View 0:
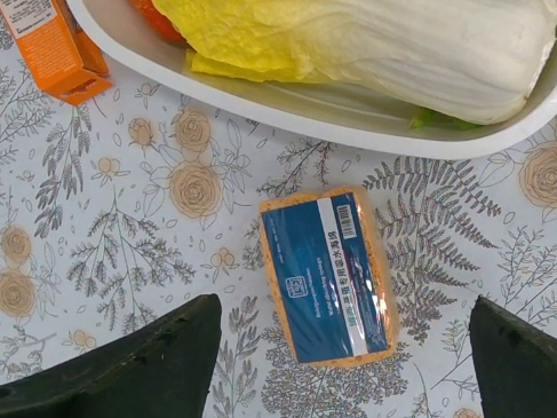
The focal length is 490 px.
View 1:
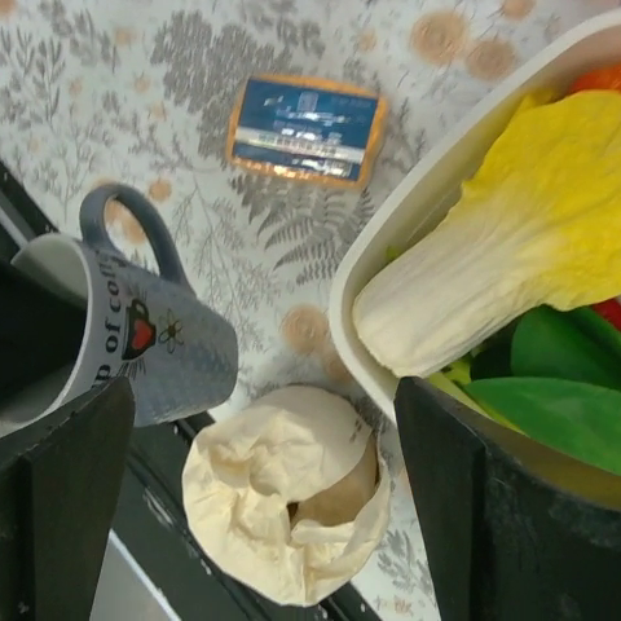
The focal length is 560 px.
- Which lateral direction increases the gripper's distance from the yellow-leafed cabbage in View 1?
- Left.
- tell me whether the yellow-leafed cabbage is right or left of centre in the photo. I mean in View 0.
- Right.
